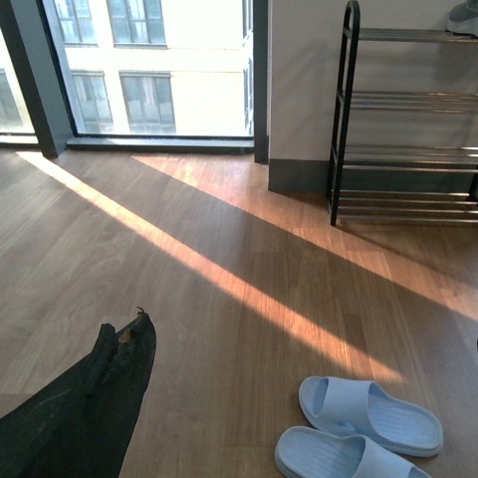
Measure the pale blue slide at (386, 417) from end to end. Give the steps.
True size ≈ 22.3 cm
Opposite edges: (298, 393), (442, 433)
Apparent size = √((442 − 298)² + (433 − 393)²) = 149 px
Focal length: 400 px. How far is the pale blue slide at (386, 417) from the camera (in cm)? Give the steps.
Distance = focal length × true size ÷ apparent size = 400 × 22.3 ÷ 149 = 59.9 cm
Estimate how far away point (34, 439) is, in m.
0.061
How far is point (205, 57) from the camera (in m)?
1.559
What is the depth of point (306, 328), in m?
0.783
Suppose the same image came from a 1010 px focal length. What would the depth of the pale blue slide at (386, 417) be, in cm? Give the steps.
Distance = focal length × true size ÷ apparent size = 1010 × 22.3 ÷ 149 = 151.2 cm
